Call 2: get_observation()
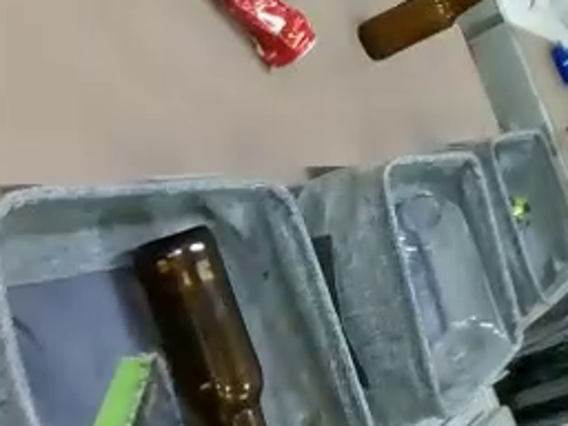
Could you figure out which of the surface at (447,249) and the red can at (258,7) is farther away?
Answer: The surface at (447,249) is the more distant one.
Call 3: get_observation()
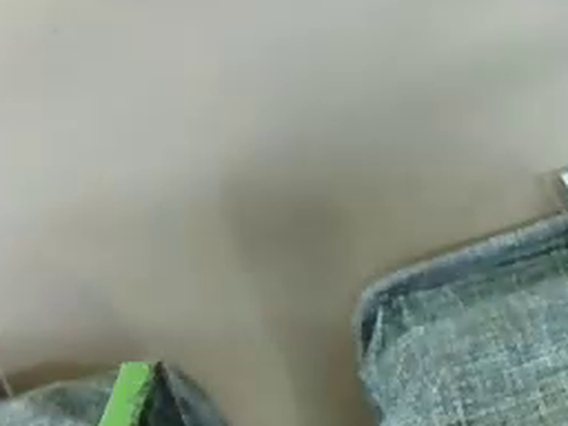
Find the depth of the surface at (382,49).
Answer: 27.7 cm from the camera.
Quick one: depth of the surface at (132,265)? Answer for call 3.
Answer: It's about 30.3 cm away.
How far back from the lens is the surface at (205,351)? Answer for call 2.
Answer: I'd estimate 51.0 cm.
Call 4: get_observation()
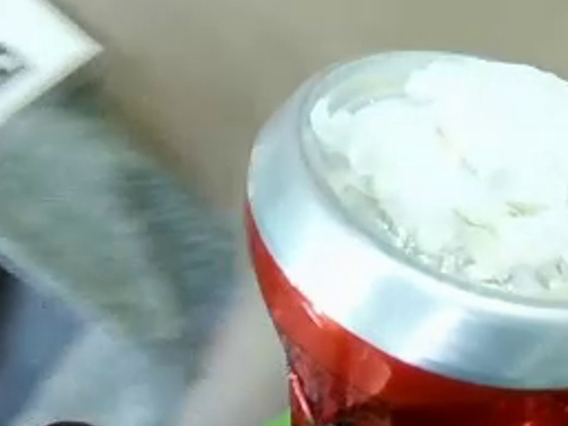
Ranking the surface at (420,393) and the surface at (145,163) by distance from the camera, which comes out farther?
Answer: The surface at (145,163), I'd say.
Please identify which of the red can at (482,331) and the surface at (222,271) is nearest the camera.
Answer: The red can at (482,331) is nearer.
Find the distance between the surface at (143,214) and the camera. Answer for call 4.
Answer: 25.6 cm, roughly.
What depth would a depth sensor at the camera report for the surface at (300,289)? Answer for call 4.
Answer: It's roughly 8.9 cm from the lens.
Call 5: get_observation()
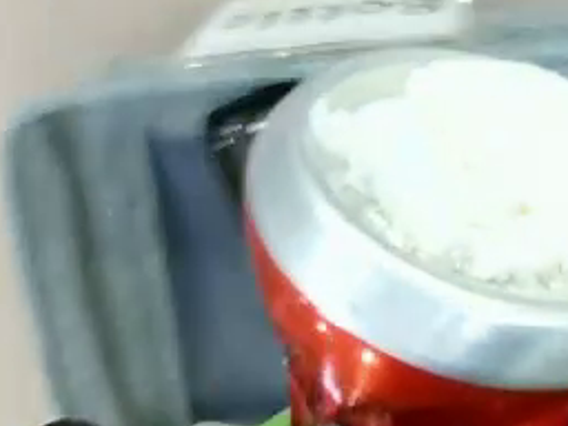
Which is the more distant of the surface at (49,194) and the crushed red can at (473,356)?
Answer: That would be the surface at (49,194).
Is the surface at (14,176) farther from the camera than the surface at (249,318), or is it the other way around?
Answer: That's the surface at (249,318).
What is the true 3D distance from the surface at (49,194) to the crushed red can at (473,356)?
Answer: 30.1 cm
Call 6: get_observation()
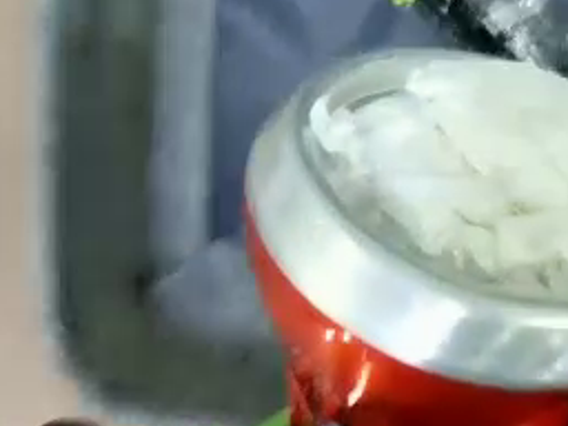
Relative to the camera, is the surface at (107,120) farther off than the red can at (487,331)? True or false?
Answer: True.
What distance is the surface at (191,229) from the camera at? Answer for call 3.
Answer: Looks like 29.8 cm.
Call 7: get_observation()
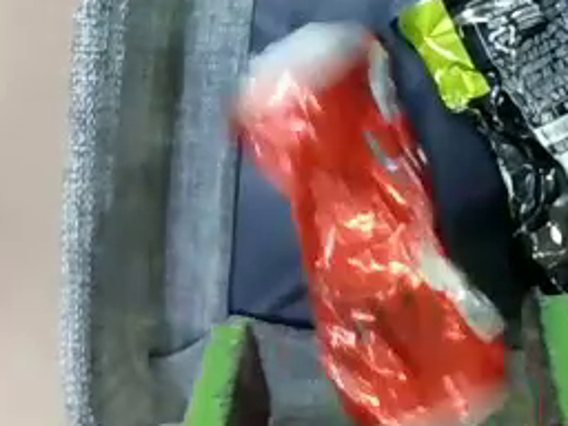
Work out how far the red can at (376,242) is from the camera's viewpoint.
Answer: That's 23.0 cm.
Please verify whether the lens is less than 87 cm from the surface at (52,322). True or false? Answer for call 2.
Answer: True.
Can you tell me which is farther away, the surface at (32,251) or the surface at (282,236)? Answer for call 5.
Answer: The surface at (32,251), by depth.
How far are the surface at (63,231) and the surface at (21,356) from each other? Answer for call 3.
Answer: It's about 5.8 cm.
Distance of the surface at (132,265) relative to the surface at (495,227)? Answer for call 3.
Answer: Somewhere around 13.7 cm.
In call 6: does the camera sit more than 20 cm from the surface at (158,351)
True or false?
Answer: True.
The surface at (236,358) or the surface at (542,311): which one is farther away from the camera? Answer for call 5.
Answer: The surface at (236,358) is more distant.
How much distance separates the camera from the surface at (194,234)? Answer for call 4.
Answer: 28.3 cm or so.
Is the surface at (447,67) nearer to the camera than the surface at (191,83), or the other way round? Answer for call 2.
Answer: The surface at (191,83), it seems.
